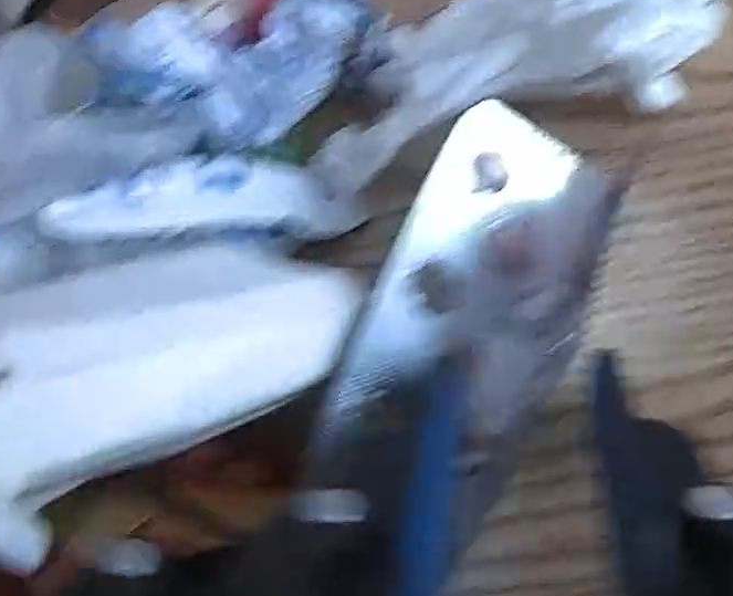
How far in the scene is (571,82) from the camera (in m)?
0.16

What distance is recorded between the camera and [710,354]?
0.12 meters

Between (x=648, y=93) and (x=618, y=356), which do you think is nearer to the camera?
(x=618, y=356)

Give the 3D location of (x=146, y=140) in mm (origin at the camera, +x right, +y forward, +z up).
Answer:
(-54, 153, 35)

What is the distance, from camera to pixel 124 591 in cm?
7.3

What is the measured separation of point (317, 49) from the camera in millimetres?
178

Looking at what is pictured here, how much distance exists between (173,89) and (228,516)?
10.2 cm

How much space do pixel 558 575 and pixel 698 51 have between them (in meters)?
0.13

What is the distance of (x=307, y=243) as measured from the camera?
0.594ft

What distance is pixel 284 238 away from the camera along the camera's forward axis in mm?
165

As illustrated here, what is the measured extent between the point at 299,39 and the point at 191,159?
1.99 inches

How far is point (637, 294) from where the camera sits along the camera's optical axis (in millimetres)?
131

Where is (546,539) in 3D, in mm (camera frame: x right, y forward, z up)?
(32, 119, -46)

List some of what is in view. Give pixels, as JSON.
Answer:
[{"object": "blister pack", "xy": [488, 264]}]

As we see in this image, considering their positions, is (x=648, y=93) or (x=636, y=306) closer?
(x=636, y=306)

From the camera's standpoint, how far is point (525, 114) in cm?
16.6

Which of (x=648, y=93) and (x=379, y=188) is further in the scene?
(x=379, y=188)

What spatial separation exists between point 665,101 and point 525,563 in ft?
0.36
